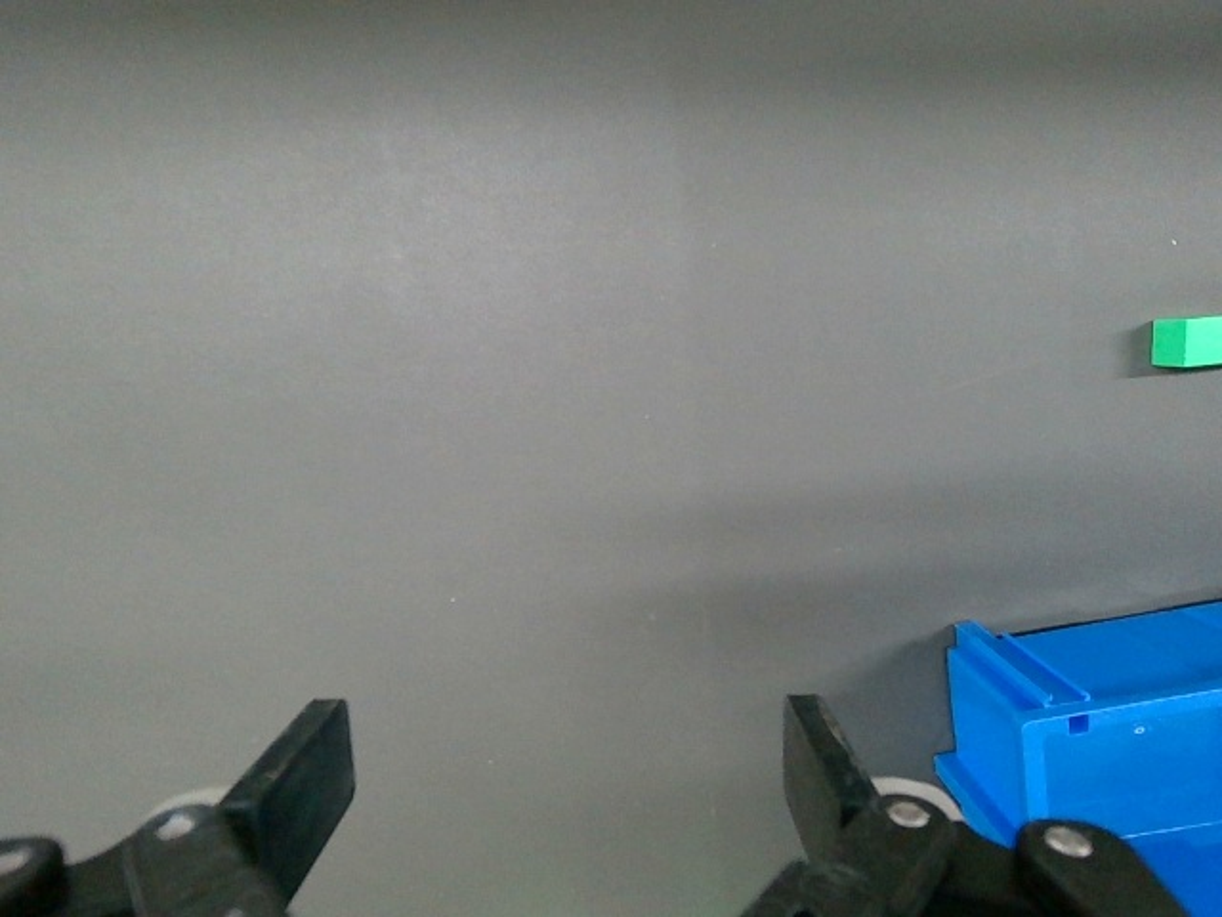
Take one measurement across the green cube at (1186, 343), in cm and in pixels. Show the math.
True size: about 3.5 cm
Opposite edges: (1186, 319), (1186, 367)
Size in the image = 367 - 319 = 48 px
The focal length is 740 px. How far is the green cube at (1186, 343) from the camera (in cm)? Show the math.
Distance from the camera = focal length * true size / size in the image = 740 * 3.5 / 48 = 54.0 cm
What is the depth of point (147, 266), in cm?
54.0
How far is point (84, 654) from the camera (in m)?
0.589
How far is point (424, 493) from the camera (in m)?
0.576
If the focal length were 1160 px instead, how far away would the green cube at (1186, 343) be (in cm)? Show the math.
Distance from the camera = focal length * true size / size in the image = 1160 * 3.5 / 48 = 84.6 cm
